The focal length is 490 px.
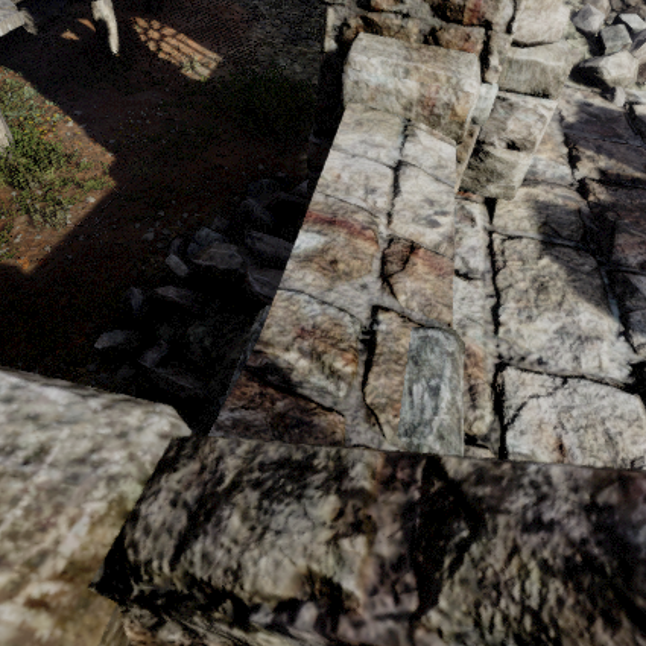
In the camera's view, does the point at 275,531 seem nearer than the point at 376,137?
Yes

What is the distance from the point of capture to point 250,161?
25.1 ft

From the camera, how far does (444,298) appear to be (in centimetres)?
225

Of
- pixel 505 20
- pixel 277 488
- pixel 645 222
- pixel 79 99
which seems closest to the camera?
pixel 277 488

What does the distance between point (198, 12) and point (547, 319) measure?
11.9 meters

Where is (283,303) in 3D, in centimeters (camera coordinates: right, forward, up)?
(-15, 188, 8)

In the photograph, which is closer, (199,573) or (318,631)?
(318,631)

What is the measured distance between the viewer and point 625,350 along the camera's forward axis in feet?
10.7

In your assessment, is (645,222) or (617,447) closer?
(617,447)

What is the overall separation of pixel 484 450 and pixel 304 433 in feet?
5.10

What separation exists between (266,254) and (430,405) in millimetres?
4045

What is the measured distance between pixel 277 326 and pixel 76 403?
44.5 inches

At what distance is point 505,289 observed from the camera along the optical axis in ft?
11.6

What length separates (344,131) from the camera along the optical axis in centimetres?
284

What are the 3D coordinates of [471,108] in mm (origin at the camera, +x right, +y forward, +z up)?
(970, 3048, 1400)

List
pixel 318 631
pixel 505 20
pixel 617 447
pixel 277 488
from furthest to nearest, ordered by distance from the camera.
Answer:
pixel 505 20 > pixel 617 447 > pixel 277 488 > pixel 318 631

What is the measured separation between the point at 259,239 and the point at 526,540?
531 centimetres

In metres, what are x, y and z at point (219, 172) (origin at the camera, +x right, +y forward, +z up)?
(-1.60, 7.43, 2.36)

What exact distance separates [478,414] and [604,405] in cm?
82

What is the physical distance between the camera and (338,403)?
171 cm

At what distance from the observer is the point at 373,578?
0.51 meters

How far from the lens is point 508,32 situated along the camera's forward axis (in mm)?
3109

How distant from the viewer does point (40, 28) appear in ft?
24.0
